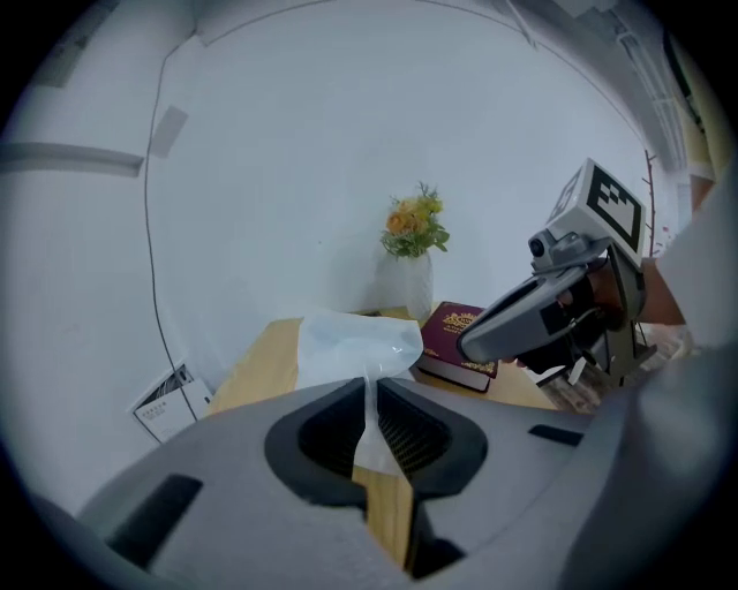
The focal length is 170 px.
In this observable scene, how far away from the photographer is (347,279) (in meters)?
0.511

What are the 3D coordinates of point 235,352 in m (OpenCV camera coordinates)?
(-0.516, 0.224, 0.556)

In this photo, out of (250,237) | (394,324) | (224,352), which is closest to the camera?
(394,324)

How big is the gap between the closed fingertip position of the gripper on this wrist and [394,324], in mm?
36

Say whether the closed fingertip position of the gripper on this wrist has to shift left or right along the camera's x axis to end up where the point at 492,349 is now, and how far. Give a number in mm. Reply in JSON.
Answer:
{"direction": "right", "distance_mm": 75}

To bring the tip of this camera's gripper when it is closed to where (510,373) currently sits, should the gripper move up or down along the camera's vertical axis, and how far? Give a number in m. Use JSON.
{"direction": "down", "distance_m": 0.093}

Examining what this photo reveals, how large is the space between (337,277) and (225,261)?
0.371 metres

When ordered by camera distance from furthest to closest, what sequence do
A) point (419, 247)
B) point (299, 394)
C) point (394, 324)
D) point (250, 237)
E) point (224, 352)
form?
point (224, 352)
point (250, 237)
point (419, 247)
point (394, 324)
point (299, 394)

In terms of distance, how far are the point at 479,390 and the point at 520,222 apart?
1.750 ft

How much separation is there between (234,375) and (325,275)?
350 millimetres

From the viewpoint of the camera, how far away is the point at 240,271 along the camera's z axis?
0.472 m

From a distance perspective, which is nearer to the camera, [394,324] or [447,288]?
[394,324]

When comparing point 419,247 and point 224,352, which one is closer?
point 419,247

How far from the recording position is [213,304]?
1.613ft

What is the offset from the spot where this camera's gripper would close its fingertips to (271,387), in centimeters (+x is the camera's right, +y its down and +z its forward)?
(-19.7, 12.7, 17.5)

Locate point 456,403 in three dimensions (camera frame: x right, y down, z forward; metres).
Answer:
(0.040, 0.051, 0.068)

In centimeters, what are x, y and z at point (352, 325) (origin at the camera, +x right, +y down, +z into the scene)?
(-1.4, 2.4, 13.2)

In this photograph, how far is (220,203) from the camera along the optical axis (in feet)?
1.330

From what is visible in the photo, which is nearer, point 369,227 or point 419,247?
point 419,247

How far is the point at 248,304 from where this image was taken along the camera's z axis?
0.506 m

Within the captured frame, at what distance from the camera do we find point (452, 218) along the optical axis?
0.440 meters

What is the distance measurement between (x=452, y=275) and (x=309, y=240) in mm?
433

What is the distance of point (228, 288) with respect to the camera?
483mm

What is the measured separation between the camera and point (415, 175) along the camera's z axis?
408 mm

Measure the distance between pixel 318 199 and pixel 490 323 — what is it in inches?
19.05

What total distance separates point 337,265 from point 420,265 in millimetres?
234

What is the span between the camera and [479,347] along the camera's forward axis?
10.7 centimetres
